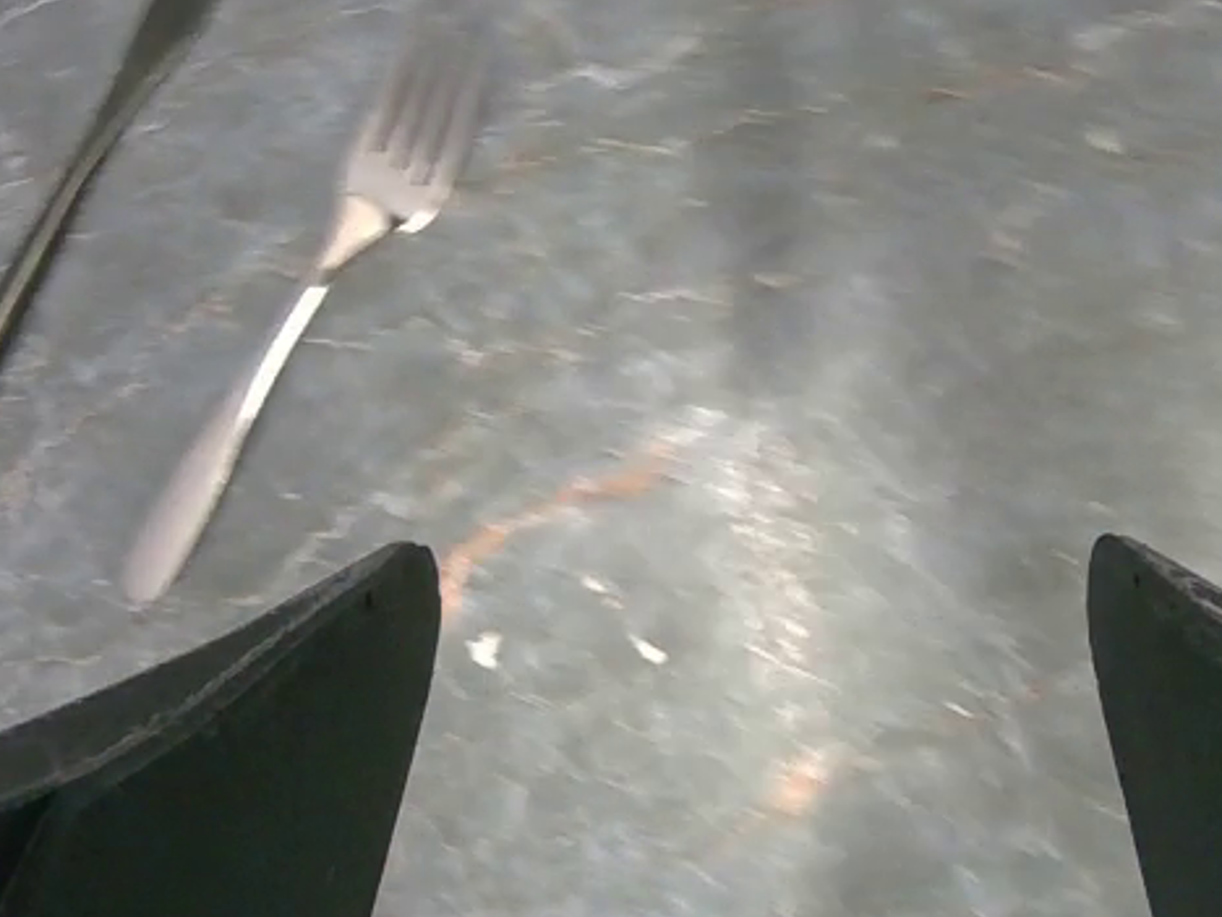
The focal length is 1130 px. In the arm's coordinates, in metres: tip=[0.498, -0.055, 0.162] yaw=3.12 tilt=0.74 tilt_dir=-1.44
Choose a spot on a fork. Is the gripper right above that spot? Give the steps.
Fork: pixel (398, 176)
Going straight down, the gripper lands at: (843, 410)
Error right in the image ≈ -0.115 m
Error up in the image ≈ 0.061 m
Image right, in the arm's axes = (cos(yaw), sin(yaw)) = (cos(3.12), sin(3.12)) = (-1.000, 0.022)
Image up, in the arm's axes = (-sin(yaw), cos(yaw)) = (-0.022, -1.000)
Move = error right × image right + error up × image up = -0.115 × (-1.000, 0.022) + 0.061 × (-0.022, -1.000) = (0.114, -0.064) m
Goal = tip + move = (0.498, -0.055) + (0.114, -0.064) = (0.612, -0.119) m
Length of the move = √(0.114² + (-0.064)²) = 0.131 m
Lined up (within 0.02 m)? 0.131 ≥ 0.02, so no
